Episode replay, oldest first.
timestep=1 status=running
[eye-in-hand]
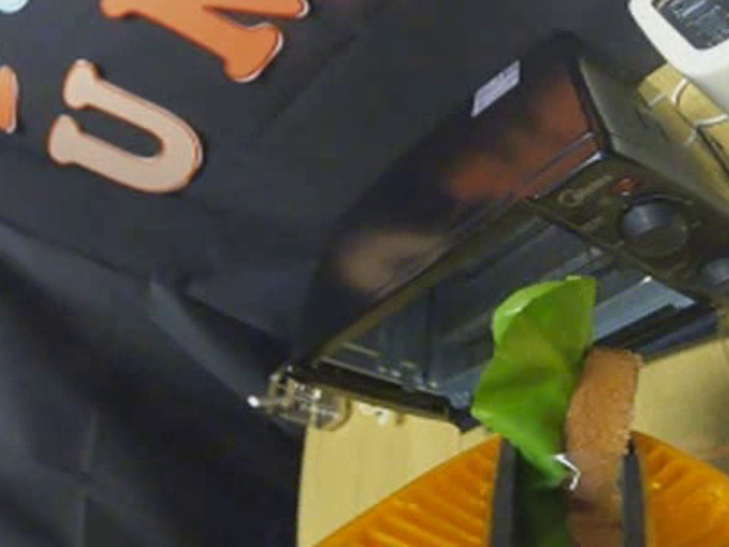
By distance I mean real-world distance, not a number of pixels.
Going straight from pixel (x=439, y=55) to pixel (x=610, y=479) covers 62.2 cm.
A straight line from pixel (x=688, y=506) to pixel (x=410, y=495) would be 6.3 cm long.
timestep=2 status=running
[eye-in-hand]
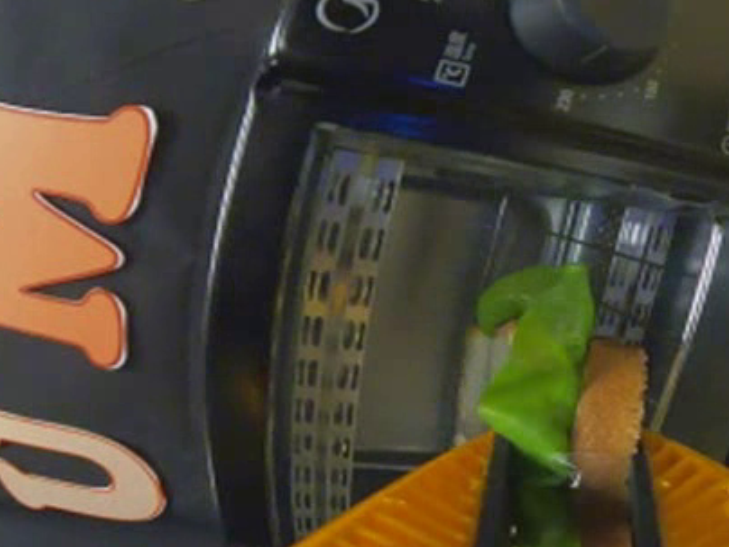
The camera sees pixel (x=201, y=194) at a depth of 53.3 cm.
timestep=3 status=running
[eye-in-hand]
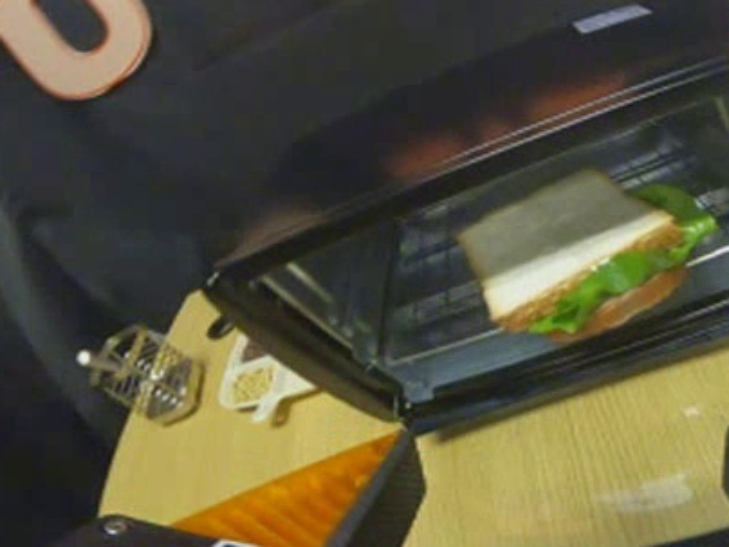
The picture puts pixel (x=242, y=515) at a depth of 10.8 cm.
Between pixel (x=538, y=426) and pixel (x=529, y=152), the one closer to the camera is pixel (x=529, y=152).
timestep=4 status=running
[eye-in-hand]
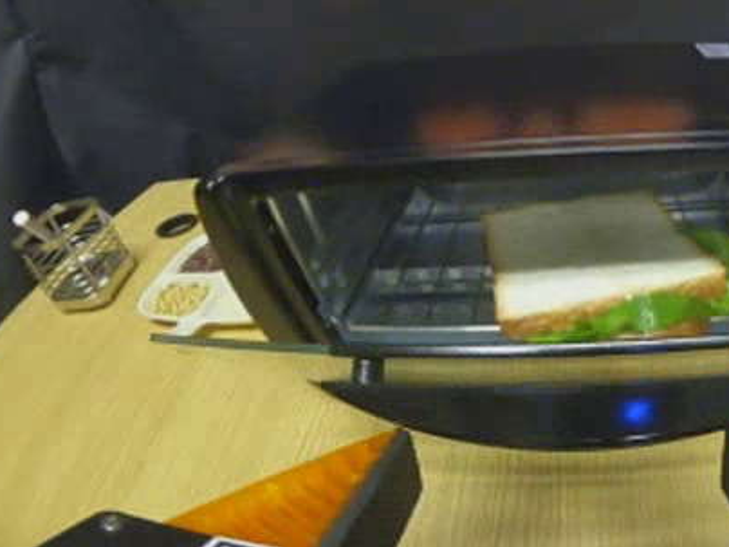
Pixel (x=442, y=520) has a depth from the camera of 21.5 cm.
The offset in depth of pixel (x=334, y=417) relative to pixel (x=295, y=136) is 6.7 cm.
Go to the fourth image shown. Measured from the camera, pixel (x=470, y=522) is 21.0 cm away.
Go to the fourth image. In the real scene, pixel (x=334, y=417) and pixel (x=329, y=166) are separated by 15.7 cm, point to point.
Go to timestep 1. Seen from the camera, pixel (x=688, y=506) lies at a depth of 9.0 cm.
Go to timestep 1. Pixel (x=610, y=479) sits 11.3 cm from the camera.
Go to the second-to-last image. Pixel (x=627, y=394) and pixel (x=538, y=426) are 5.4 cm apart.
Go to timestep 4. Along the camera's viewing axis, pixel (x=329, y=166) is 18.5 cm out.
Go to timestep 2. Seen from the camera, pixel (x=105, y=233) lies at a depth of 53.0 cm.
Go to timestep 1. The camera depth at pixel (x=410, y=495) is 11.5 cm.
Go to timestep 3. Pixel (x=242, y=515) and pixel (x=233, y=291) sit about 16.9 cm from each other.
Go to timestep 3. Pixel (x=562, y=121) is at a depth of 20.0 cm.
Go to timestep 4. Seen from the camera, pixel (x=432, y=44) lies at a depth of 69.1 cm.
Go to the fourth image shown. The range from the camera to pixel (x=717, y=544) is 15.7 cm.
